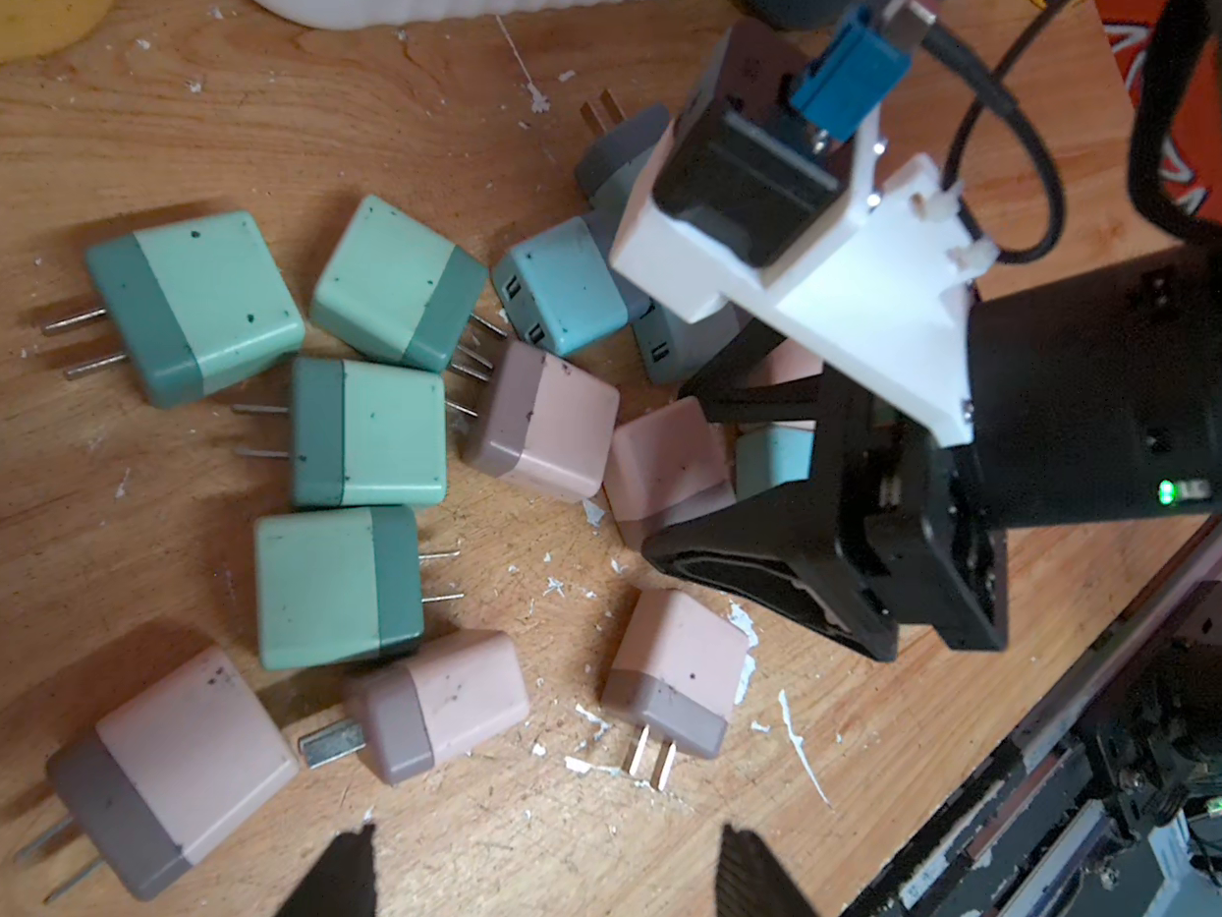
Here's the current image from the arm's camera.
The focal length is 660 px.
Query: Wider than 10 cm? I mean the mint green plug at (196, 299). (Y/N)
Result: N.
